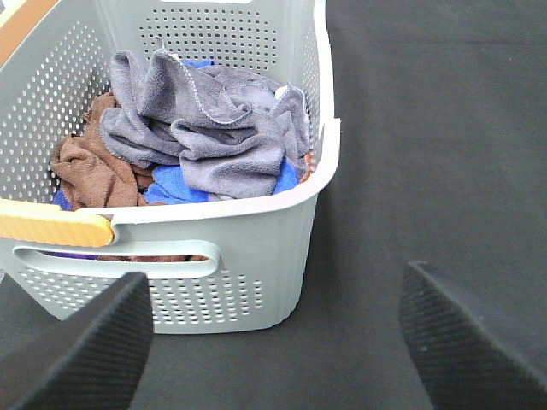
Q: So is the surface at <478, 65> further from the camera than 1000 mm, would you say?
a: Yes
b: No
A: b: No
Q: From where the camera stands, is the surface at <117, 243> or the towel at <214, 128> closer?
a: the surface at <117, 243>
b: the towel at <214, 128>
A: a: the surface at <117, 243>
Q: What's the straight distance from the towel at <214, 128> over to the basket at <257, 248>?
a: 165 mm
b: 34 mm
c: 75 mm
d: 360 mm
A: a: 165 mm
Q: How far from the surface at <478, 65> is the surface at <117, 243>?
a: 97 mm
b: 330 mm
c: 178 mm
d: 609 mm
A: d: 609 mm
Q: what depth is the basket at <257, 248> at
a: 177 mm
b: 370 mm
c: 256 mm
d: 535 mm
A: c: 256 mm
